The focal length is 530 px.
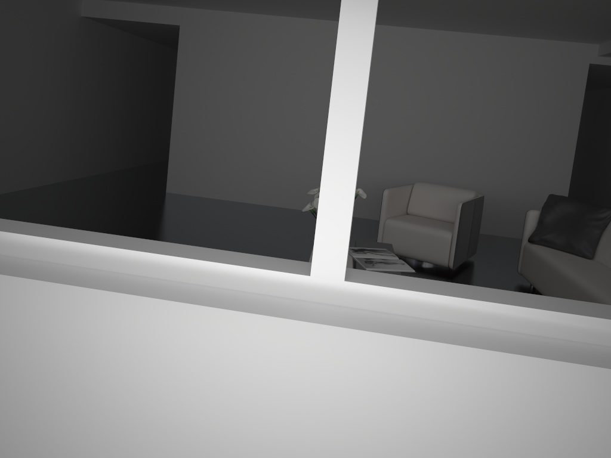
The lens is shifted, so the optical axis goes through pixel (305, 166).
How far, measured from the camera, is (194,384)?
5.34ft

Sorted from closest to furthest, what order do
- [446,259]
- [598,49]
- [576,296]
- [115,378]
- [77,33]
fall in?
1. [115,378]
2. [576,296]
3. [446,259]
4. [598,49]
5. [77,33]

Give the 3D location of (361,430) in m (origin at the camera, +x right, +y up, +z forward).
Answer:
(0.17, -0.79, 1.57)

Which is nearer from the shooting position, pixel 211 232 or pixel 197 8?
pixel 211 232

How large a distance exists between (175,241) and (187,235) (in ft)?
0.86

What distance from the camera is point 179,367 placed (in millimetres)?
1628

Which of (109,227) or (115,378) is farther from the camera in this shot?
(109,227)

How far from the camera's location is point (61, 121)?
7.00m

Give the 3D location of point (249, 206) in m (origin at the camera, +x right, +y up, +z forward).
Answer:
(-0.74, -0.53, 6.86)

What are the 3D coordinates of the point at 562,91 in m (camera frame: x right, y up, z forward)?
(3.17, 0.92, 6.48)

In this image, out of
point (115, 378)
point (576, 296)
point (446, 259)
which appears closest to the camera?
point (115, 378)

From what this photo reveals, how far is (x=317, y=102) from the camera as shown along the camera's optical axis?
686 cm

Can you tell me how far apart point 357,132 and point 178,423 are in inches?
44.3

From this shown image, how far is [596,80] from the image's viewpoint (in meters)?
8.09

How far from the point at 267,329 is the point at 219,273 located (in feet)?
1.36

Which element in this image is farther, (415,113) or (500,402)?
(415,113)

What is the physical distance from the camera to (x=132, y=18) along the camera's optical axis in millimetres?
7069

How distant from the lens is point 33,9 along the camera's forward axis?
20.2 feet

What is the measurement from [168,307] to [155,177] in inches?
280

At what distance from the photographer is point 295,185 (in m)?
7.00

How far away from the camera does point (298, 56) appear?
684 cm

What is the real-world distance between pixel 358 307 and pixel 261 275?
0.24 m

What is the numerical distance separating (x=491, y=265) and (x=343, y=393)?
4049 mm
